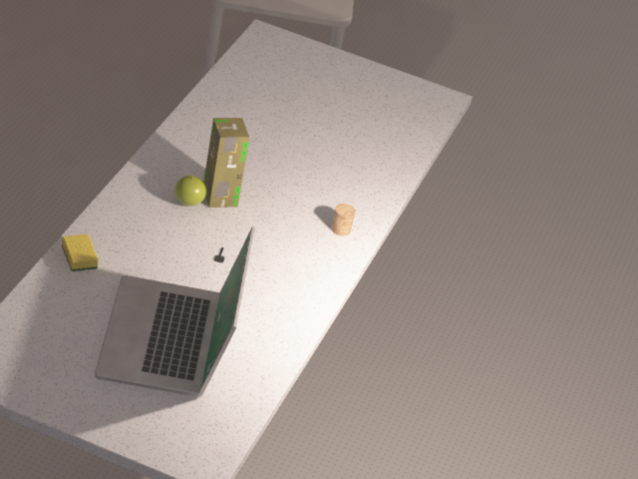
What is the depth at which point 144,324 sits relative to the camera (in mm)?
3813

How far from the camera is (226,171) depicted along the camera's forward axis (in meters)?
4.129

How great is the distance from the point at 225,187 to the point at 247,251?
0.442 m

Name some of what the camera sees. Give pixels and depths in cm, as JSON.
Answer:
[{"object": "sponge", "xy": [80, 252], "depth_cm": 393.7}, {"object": "laptop", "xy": [171, 330], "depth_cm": 381.2}]

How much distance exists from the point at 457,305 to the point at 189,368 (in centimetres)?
157.9

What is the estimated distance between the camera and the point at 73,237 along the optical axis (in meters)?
3.976

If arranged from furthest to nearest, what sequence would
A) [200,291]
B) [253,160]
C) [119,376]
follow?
[253,160] → [200,291] → [119,376]

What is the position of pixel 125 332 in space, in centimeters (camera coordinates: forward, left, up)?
(378.4, 41.3, -19.9)

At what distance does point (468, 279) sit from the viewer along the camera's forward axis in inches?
206.97

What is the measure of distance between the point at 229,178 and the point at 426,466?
39.46 inches

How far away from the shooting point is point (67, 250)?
394.3 centimetres

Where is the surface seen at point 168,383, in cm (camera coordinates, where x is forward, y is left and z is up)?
(368.5, 31.2, -29.9)

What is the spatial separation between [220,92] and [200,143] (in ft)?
0.781

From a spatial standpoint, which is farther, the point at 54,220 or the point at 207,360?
the point at 54,220

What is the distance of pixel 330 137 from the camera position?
4.496 metres

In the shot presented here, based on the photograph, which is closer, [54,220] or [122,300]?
[122,300]

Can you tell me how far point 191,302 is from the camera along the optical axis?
389.3 centimetres

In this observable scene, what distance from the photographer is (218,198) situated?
4.175 meters
